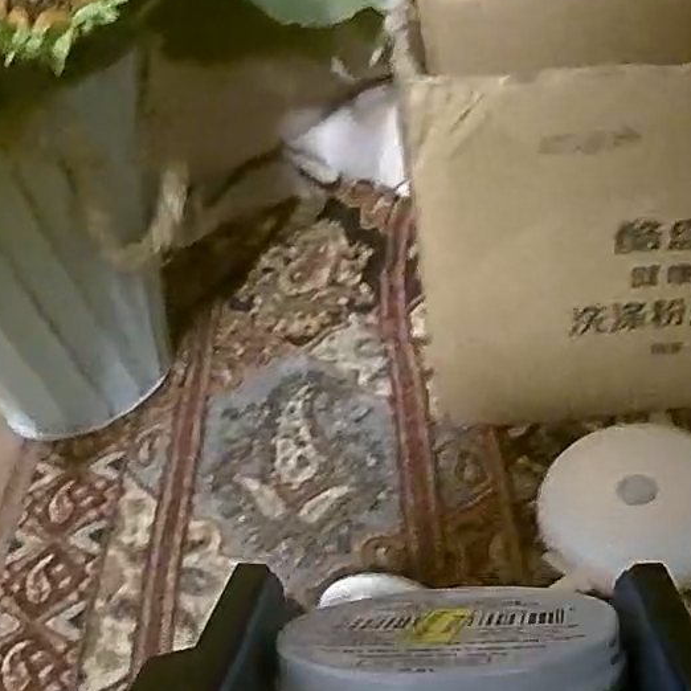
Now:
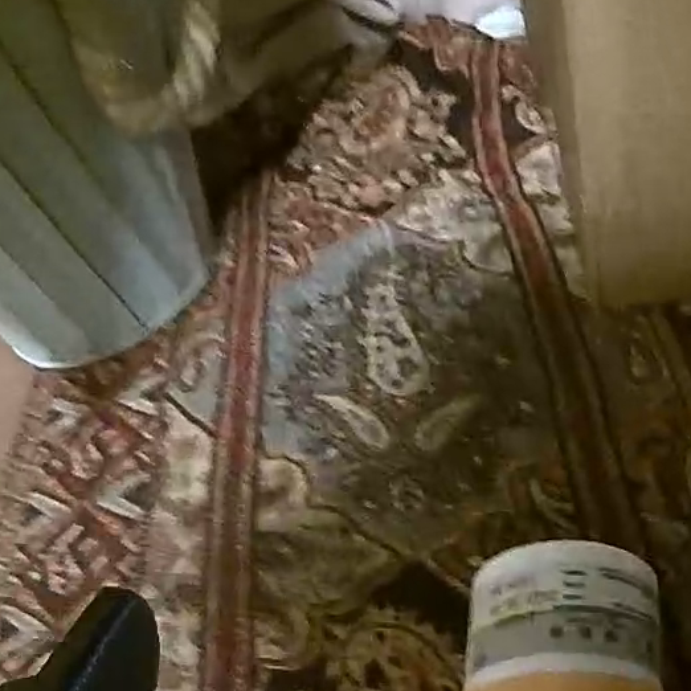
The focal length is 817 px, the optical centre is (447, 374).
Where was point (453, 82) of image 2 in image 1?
[372, 238]
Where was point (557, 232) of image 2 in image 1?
[427, 368]
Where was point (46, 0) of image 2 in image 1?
[64, 169]
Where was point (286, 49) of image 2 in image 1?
[243, 197]
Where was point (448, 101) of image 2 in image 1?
[366, 253]
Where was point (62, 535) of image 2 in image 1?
[38, 561]
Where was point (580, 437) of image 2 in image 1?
[418, 519]
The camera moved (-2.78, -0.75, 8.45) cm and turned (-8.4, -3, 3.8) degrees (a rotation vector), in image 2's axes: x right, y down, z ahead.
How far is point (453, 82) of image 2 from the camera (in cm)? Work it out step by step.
In image 1: (372, 238)
Lens distortion: too large to triangulate
Depth by eye ≈ 34.7 cm
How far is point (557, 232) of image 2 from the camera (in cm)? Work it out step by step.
In image 1: (427, 368)
Lens distortion: small
With the camera's turn undone = (427, 368) rotated by (8.4, 3, -3.8) degrees = (465, 247)
Disparity in x = 465 − 557 = -92 px
Pixels from centre = 465 − 447 = 18 px
Depth = (focal length × move right − pixels from centre × move ahead) ÷ disparity = (817 × (-2.78) − 18 × 8.45) ÷ (-92) = (-2271.26 − 152.1) ÷ (-92) = -2423.36 ÷ (-92) = 26.3 cm
